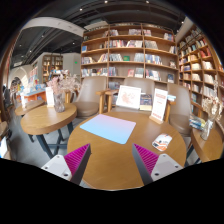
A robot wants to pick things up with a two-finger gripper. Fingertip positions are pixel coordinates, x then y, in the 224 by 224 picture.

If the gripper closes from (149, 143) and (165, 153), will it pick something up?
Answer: No

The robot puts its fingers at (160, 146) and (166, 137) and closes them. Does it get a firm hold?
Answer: No

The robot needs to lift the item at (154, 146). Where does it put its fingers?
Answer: [[155, 138], [170, 146]]

